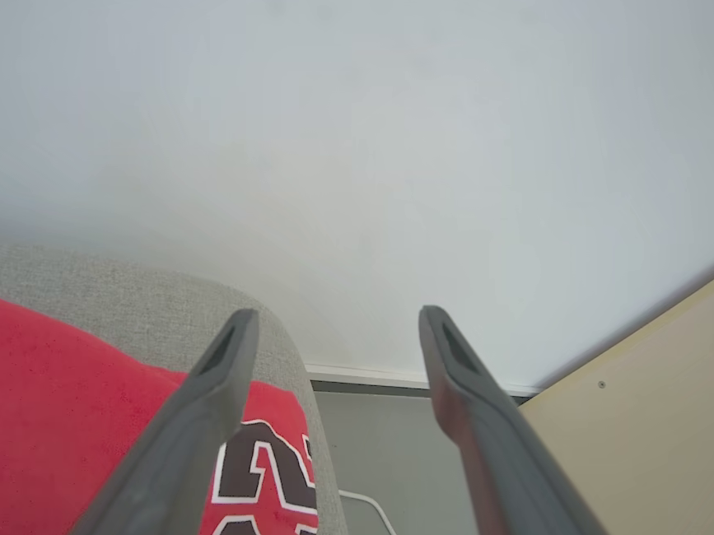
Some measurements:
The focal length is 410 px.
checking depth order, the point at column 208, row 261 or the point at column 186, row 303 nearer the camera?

the point at column 186, row 303

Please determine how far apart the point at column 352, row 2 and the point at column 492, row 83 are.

around 15.3 centimetres

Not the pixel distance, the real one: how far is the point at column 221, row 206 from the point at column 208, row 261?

around 7.2 centimetres

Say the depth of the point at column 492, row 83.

around 39.2 centimetres

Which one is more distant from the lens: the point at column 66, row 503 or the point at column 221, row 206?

the point at column 221, row 206

